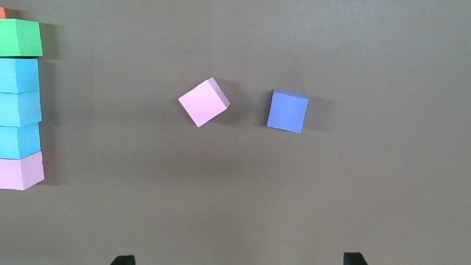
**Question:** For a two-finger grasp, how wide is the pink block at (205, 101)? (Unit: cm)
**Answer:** 6.8cm

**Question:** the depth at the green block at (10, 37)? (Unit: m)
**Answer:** 0.591m

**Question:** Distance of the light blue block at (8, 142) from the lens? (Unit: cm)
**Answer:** 63.1cm

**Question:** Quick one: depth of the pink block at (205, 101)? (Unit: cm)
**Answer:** 59.4cm

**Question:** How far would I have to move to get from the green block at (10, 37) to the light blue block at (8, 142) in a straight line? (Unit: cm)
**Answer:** 18.6cm

